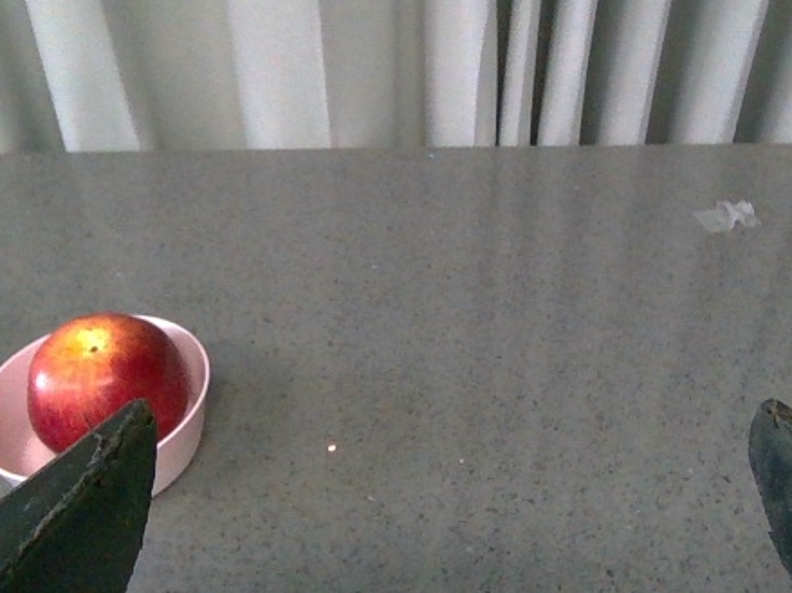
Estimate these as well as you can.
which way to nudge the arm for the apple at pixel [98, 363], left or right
left
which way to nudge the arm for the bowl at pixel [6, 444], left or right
left
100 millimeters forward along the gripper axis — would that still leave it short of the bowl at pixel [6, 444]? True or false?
true
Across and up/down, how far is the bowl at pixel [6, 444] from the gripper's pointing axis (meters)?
left: 0.209; down: 0.198
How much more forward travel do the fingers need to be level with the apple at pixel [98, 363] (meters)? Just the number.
0.193
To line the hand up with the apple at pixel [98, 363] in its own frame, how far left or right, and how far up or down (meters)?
left: 0.149; down: 0.143
